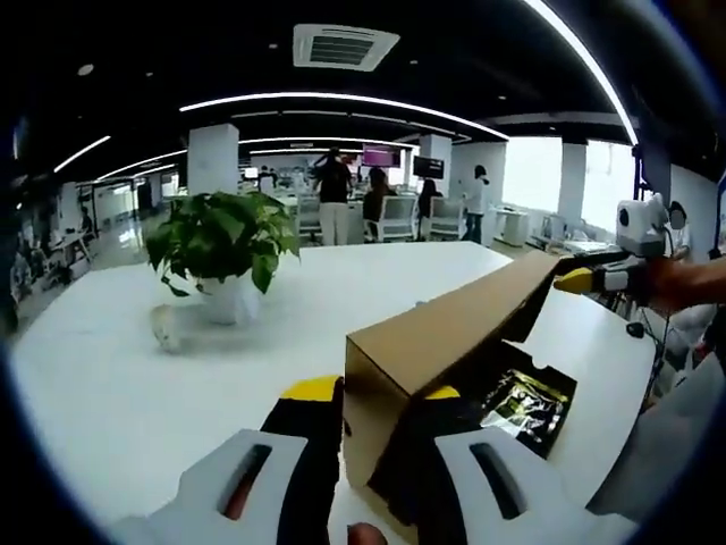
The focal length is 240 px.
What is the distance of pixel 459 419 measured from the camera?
2.51 inches

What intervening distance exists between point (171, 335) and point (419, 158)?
4.084 m

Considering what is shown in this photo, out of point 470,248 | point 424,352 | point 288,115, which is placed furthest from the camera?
point 288,115

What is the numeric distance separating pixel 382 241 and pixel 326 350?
249.3 cm

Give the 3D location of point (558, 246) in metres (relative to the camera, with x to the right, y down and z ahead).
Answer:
(3.048, -0.382, 3.016)

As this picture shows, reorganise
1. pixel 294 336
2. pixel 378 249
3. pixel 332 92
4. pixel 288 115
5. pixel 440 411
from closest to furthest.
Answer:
pixel 440 411 < pixel 294 336 < pixel 378 249 < pixel 332 92 < pixel 288 115

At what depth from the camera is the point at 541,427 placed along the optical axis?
18.5 cm

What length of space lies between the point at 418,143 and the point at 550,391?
7169mm

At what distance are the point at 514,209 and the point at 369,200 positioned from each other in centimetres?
395.1

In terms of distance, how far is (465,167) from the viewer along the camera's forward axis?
19.725ft

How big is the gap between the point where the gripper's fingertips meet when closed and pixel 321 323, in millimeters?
414

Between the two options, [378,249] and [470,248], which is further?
[470,248]

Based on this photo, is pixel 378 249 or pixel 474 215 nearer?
pixel 378 249

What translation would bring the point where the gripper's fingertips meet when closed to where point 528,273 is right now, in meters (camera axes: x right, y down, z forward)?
(0.149, -0.048, 0.066)

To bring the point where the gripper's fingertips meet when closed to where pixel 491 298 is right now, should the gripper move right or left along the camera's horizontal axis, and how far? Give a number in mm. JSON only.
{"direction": "right", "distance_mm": 83}

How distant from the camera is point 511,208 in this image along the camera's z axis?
4795mm

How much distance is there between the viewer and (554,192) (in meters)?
3.801

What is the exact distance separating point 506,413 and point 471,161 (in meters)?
6.976

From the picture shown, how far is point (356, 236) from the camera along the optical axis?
3.204 meters

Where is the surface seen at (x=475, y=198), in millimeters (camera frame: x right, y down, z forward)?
(1690, -1169, 3502)

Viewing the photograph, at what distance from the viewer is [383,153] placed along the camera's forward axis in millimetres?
3251

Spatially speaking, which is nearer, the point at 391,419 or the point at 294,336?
the point at 391,419

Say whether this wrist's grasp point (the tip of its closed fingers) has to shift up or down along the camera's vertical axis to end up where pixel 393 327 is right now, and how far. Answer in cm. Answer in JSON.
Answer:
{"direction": "up", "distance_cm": 2.4}

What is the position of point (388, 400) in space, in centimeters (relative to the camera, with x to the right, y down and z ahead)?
(0.6, 4.9, 8.1)

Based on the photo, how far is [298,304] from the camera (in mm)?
586

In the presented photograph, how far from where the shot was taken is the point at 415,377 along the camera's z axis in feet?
0.267

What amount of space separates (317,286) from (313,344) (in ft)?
0.870
